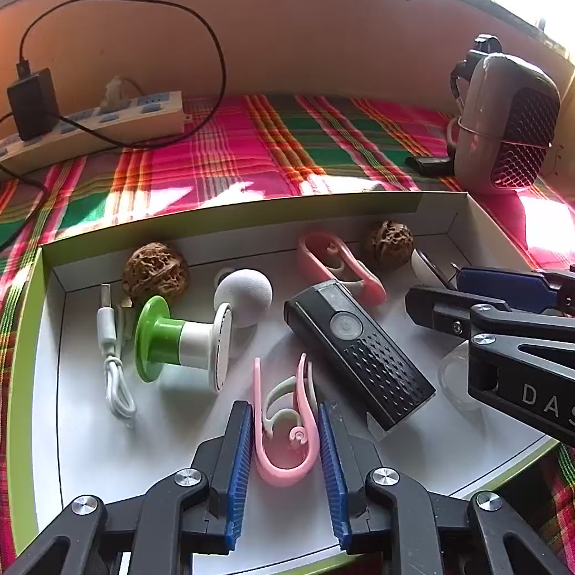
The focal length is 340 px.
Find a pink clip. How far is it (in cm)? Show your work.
Position in the image: (368, 290)
Opposite edges: (302, 236), (368, 306)
Apparent span = √((368 − 302)² + (306 − 236)²) = 96 px
Physical span ≈ 4.7 cm
Depth = focal length × physical span ÷ apparent span = 340 × 4.7 ÷ 96 = 16.6 cm
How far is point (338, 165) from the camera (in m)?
0.254
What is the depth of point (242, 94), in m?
0.362
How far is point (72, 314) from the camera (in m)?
0.148
